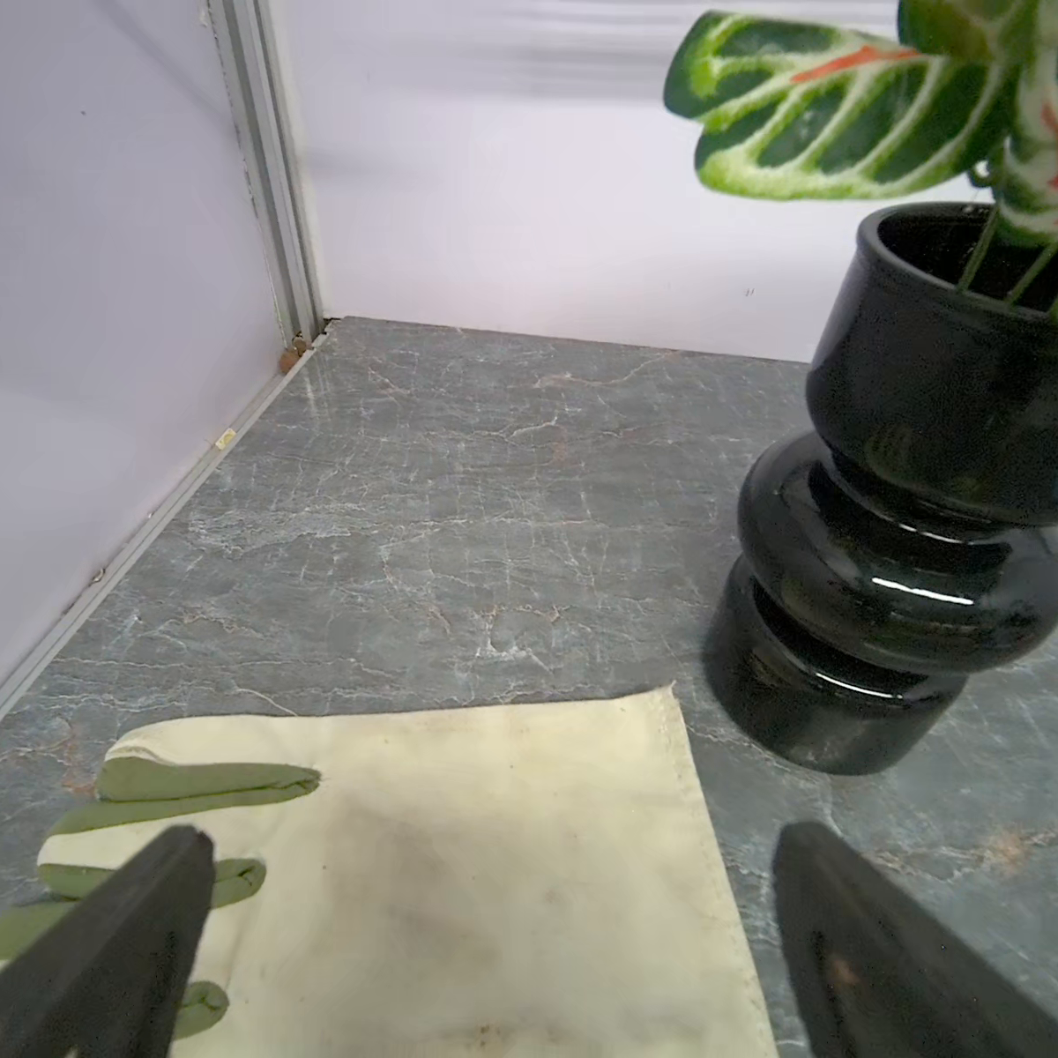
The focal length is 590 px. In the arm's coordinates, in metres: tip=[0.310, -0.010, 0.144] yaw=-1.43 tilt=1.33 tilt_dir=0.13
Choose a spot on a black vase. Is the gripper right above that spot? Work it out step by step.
Black vase: pixel (988, 420)
Where the gripper would land: (475, 1053)
Error right in the image ≈ 0.128 m
Error up in the image ≈ 0.088 m
Image right, in the arm's axes = (cos(yaw), sin(yaw)) = (cos(-1.43), sin(-1.43)) = (0.140, -0.990)
Image up, in the arm's axes = (-sin(yaw), cos(yaw)) = (0.990, 0.140)
Move = error right × image right + error up × image up = 0.128 × (0.140, -0.990) + 0.088 × (0.990, 0.140) = (0.105, -0.114) m
Goal = tip + move = (0.310, -0.010) + (0.105, -0.114) = (0.415, -0.124) m
Length of the move = √(0.105² + (-0.114)²) = 0.155 m
Lined up (within 0.02 m)? 0.155 ≥ 0.02, so no
